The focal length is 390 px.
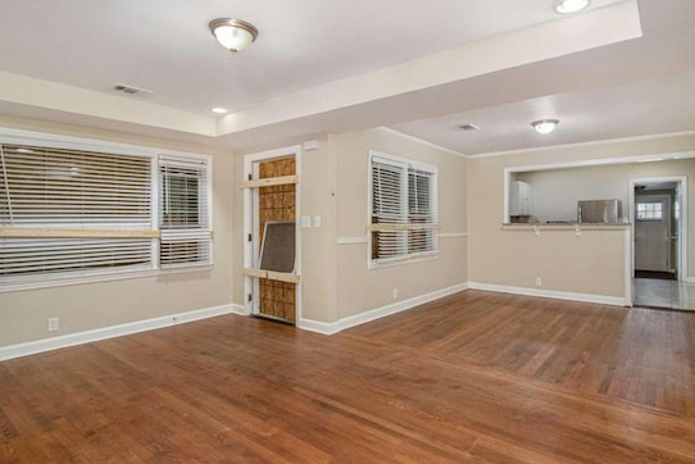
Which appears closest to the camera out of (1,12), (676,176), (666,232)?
(1,12)

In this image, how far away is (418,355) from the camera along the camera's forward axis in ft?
12.3

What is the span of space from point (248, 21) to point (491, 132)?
12.7ft

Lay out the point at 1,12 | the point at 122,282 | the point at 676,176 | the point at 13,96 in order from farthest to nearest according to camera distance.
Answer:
the point at 676,176 > the point at 122,282 > the point at 13,96 > the point at 1,12

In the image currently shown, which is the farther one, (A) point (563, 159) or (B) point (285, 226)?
(A) point (563, 159)

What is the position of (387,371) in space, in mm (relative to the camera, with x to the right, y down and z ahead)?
(353, 1196, 3377)

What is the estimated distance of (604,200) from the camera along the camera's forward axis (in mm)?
7195

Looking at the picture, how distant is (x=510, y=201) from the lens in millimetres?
7102

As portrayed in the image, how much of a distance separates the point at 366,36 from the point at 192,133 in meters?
2.79

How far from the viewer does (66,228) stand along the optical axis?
4.20 metres

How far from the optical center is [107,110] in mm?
4035

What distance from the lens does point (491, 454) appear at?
2.13 metres

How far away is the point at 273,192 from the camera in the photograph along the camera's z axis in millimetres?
5349

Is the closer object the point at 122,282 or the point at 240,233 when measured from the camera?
the point at 122,282

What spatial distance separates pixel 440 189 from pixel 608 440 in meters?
4.73

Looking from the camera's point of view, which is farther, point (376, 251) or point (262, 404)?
point (376, 251)

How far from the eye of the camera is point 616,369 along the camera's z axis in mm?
3263

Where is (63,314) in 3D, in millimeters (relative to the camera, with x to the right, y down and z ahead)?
(-2896, 847, 4233)

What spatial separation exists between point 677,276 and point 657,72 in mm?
7568

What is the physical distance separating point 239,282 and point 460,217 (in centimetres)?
405

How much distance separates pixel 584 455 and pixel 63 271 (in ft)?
15.7

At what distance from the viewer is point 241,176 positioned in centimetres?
556

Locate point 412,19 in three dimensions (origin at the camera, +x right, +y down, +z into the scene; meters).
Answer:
(0.42, -1.35, 2.48)
